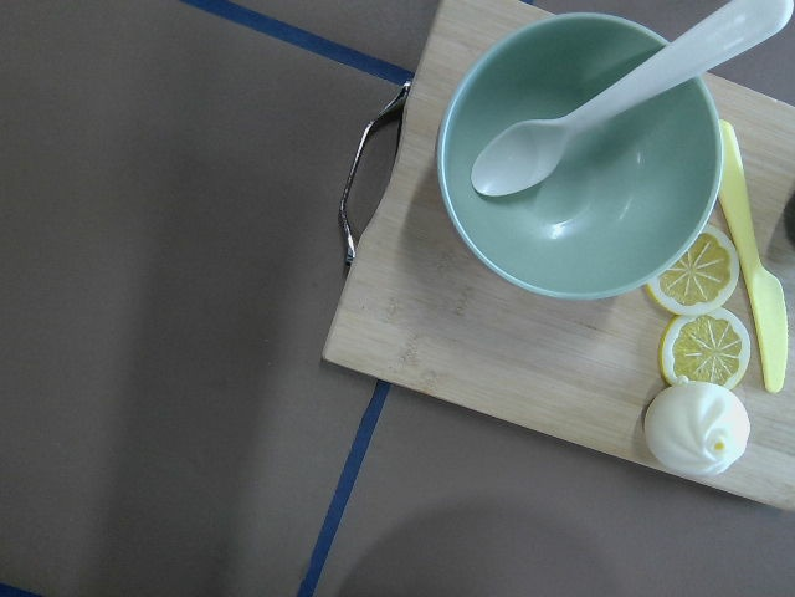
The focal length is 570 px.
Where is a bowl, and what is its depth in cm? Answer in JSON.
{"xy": [596, 249], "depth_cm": 31.2}
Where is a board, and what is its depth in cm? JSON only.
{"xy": [497, 350], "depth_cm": 35.3}
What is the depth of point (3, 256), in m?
0.345
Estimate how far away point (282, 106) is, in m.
0.344
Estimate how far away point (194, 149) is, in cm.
34.4
